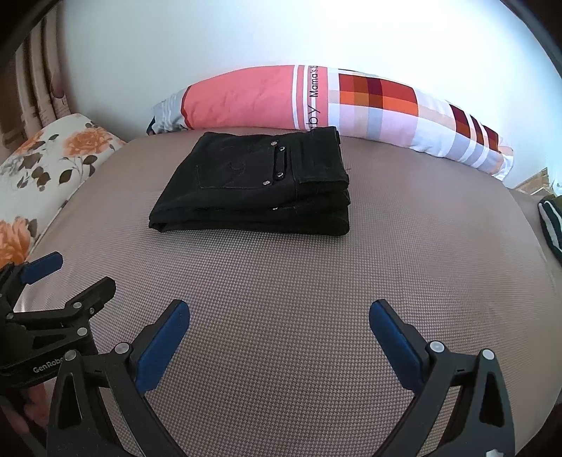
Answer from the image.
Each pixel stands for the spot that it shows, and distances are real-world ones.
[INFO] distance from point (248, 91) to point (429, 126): 409 millimetres
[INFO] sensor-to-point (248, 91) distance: 409 millimetres
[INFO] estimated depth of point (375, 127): 382 millimetres
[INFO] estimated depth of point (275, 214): 244 millimetres
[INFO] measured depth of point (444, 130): 327 millimetres
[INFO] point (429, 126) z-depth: 333 millimetres
